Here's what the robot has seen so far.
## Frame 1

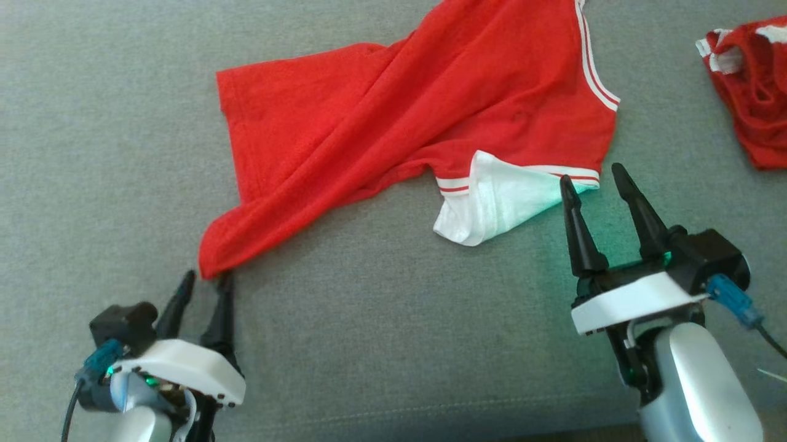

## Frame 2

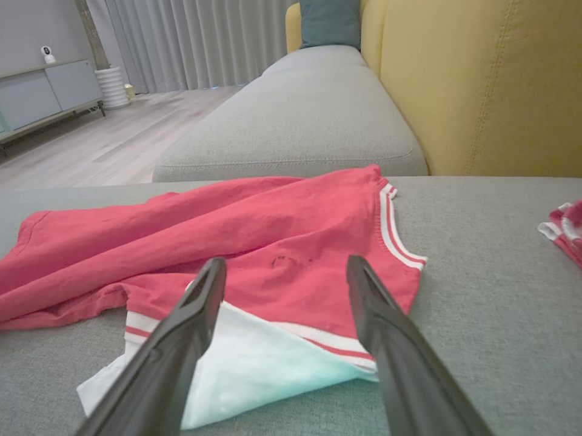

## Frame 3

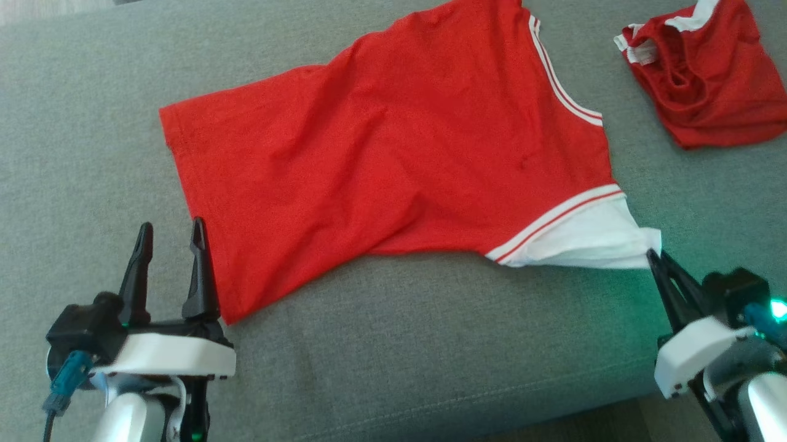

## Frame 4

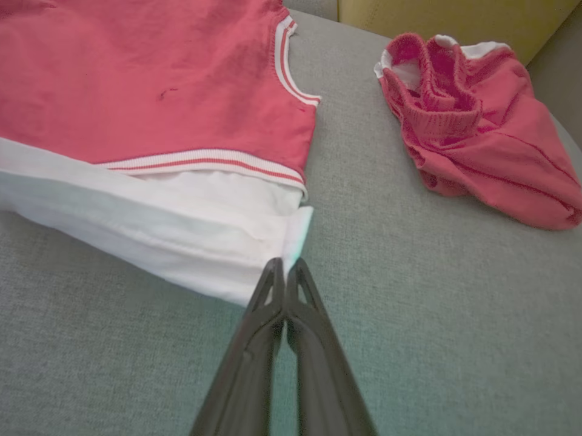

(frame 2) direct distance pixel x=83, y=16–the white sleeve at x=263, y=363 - 3780 mm
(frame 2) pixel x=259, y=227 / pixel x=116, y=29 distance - 4310 mm
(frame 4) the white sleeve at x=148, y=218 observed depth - 122 mm
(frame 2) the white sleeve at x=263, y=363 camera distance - 152 mm
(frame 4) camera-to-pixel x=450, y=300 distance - 170 mm
